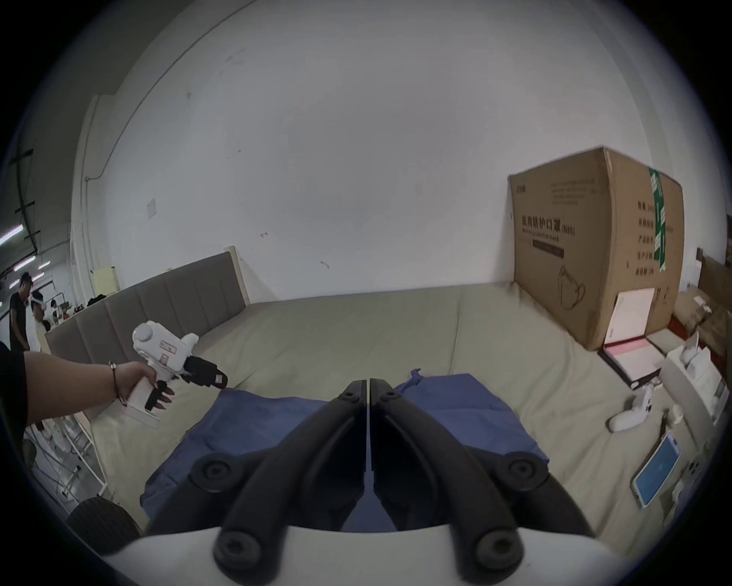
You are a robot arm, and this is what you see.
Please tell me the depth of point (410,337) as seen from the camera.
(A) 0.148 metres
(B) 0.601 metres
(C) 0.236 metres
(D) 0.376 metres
(B)
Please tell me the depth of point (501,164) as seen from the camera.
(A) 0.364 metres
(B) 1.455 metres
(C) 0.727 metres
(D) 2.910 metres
(C)
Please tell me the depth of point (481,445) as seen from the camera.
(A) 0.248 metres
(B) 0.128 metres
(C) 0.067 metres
(A)
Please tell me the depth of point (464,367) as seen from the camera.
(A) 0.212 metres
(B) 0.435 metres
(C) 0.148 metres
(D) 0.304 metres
(B)
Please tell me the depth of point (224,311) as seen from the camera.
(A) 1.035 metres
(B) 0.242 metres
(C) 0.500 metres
(A)
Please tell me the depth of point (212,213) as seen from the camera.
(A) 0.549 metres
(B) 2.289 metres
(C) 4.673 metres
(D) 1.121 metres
(D)
